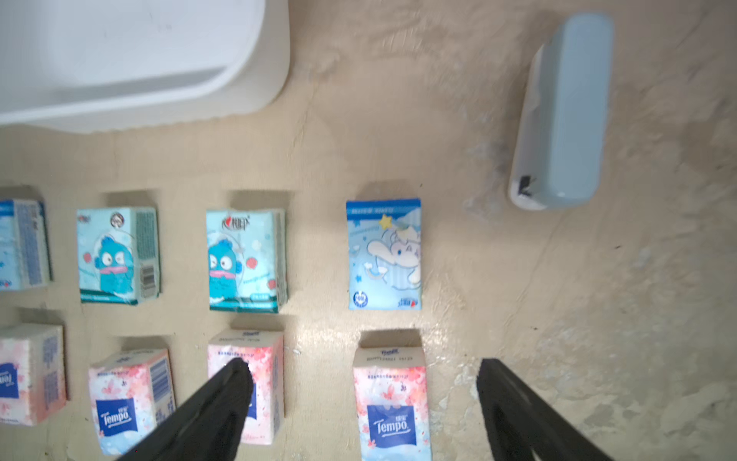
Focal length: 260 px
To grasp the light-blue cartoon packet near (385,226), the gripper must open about 4.9 cm.
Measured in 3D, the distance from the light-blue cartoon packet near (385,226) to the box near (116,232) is 21.2 cm.
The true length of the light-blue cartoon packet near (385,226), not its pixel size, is 7.0 cm.
